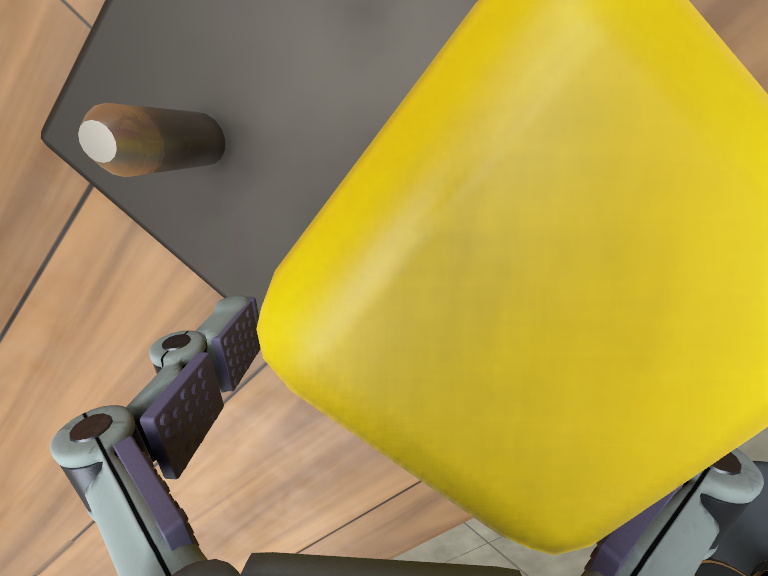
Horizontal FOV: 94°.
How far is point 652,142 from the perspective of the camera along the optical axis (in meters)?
0.03

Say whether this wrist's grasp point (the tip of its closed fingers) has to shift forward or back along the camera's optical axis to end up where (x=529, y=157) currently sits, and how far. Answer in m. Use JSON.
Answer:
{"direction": "back", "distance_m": 0.111}

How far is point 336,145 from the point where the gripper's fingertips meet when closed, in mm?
80

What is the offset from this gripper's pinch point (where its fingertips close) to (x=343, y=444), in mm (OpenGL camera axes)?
(-32, -89, -98)

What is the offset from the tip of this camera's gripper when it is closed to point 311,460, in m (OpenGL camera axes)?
(-0.055, -0.104, -0.108)

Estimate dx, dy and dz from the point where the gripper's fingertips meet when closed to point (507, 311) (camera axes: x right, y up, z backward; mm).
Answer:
(6, 12, 107)

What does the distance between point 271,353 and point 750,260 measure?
44 mm

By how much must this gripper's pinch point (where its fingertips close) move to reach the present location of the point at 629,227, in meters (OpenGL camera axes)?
(0.015, 0.019, 0.109)

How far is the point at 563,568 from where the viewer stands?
5.044ft

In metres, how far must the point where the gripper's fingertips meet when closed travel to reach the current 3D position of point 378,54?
0.10

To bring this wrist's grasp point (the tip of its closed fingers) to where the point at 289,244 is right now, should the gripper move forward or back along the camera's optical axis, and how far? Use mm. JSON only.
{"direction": "forward", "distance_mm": 35}

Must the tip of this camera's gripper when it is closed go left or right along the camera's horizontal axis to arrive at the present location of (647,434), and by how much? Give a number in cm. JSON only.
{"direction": "right", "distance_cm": 2.1}

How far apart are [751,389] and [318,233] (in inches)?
1.72

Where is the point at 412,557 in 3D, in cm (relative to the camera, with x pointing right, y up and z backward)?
(12.8, -120.9, -161.9)

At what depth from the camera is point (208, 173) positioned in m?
0.17

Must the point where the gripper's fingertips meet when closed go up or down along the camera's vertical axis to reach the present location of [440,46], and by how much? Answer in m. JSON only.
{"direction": "up", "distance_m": 0.105}

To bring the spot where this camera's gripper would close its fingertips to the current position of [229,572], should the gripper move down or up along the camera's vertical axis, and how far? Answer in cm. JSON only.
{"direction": "down", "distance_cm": 3.0}

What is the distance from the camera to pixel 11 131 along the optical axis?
18.0 cm

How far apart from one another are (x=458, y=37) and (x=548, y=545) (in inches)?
2.17

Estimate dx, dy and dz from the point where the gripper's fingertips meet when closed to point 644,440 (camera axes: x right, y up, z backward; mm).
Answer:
(21, -1, 103)
